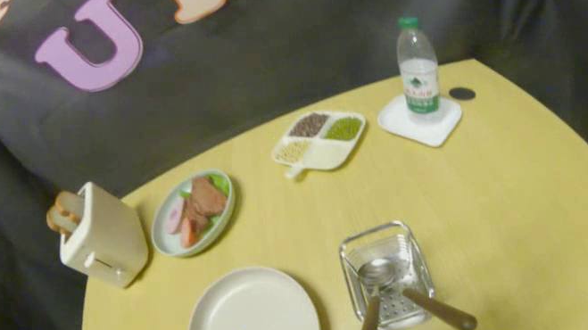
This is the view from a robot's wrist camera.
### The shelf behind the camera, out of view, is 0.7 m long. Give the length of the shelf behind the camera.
0.7 m

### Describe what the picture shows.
Several food and kitchen items are arranged on a yellow tabletop in front of a dark cloth backdrop.

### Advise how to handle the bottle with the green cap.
Grip it gently around the middle and keep it upright.

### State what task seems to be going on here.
A table seems to be set up for handling food and tableware, perhaps preparing a meal.

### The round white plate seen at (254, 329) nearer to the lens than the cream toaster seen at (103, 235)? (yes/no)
yes

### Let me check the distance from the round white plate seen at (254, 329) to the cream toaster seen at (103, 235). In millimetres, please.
350 mm

